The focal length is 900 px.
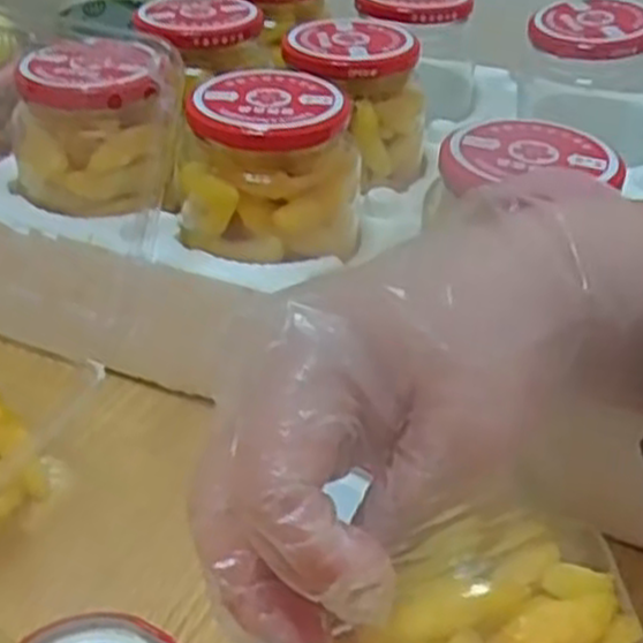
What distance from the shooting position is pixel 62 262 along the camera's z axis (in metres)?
0.406

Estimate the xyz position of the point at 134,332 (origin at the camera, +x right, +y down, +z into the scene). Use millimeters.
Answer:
(-82, 5, 393)

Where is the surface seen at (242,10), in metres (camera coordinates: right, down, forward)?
(-0.044, -0.175, 0.500)

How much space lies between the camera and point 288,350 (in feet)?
0.755

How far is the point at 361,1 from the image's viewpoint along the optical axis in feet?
1.723

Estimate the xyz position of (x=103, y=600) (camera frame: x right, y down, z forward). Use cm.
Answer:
(-8.3, 10.6, 34.8)

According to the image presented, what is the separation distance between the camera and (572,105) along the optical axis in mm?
539

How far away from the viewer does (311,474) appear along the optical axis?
214 millimetres

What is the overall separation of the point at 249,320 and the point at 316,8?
270 mm

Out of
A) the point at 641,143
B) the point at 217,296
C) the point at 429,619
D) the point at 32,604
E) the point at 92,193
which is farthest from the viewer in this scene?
the point at 641,143

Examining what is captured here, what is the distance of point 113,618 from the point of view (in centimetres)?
32.8

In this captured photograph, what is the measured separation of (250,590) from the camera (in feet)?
0.765

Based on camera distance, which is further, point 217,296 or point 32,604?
point 217,296

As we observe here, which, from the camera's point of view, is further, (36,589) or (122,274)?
(122,274)

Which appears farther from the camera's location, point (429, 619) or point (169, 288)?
point (169, 288)

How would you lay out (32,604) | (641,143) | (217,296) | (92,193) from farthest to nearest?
(641,143) → (92,193) → (217,296) → (32,604)

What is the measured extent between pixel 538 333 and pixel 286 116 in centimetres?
18.3

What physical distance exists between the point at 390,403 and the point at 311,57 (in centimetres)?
26.1

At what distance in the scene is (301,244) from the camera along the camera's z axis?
1.302 ft

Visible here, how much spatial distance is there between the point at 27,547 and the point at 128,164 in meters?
0.173

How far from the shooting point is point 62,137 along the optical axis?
420 millimetres

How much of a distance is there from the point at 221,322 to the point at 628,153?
0.945ft

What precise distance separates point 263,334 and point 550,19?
0.259 meters
